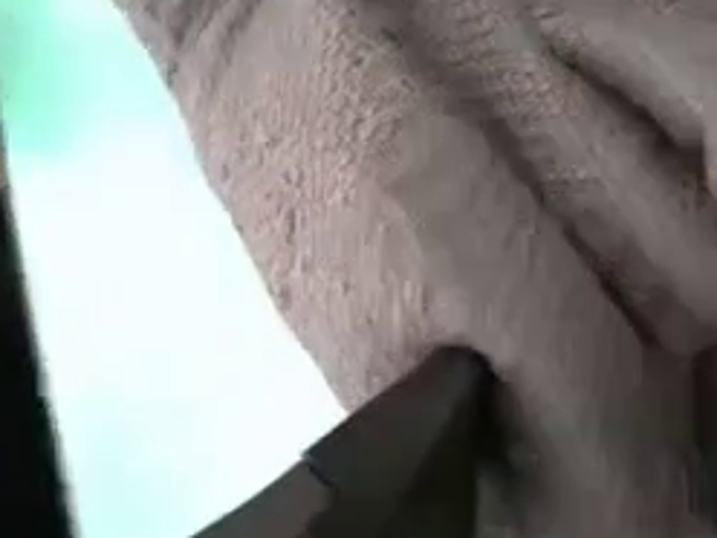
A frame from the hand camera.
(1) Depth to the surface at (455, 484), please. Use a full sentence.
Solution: The distance from the camera to the surface at (455, 484) comes out to 83mm.
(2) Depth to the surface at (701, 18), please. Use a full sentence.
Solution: The distance from the camera to the surface at (701, 18) comes out to 104mm.
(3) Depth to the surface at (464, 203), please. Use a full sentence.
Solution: The distance from the camera to the surface at (464, 203) comes out to 108mm.
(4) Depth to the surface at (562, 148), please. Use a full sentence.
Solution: The distance from the camera to the surface at (562, 148) comes out to 109mm.
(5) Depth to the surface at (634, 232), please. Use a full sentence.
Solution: The distance from the camera to the surface at (634, 232) comes out to 103mm.
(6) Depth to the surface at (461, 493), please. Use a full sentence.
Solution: The distance from the camera to the surface at (461, 493) comes out to 88mm.
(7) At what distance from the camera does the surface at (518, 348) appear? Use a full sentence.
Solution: The surface at (518, 348) has a depth from the camera of 99mm.
